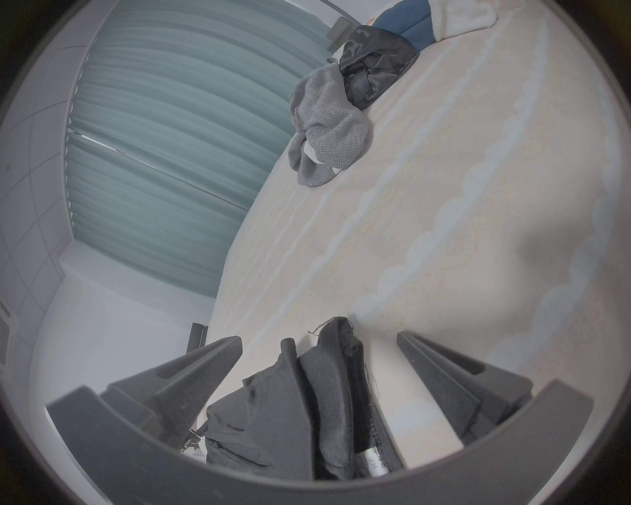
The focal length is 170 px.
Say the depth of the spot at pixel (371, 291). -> ~12.0 cm
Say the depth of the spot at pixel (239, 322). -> ~38.0 cm
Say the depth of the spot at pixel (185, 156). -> ~110.4 cm
